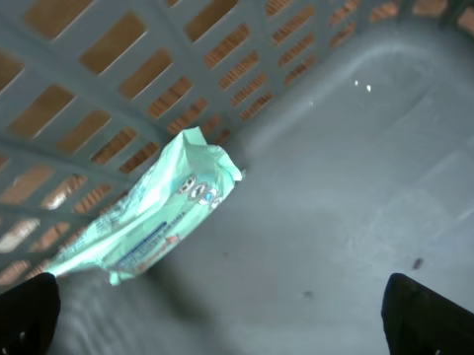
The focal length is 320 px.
What is the forward (approach-axis) distance from the jaw tips to the grey basket at [392, 177], in millimetres?
119 millimeters.

Question for the scene: gripper goes 40 millimeters ahead in its facing direction — is the pale green packet at [150, 222] still beyond it? Reply YES or NO.
YES.

Lateral offset, tool tip to the pale green packet at [150, 222], in millimetres?
Left by 39 millimeters.

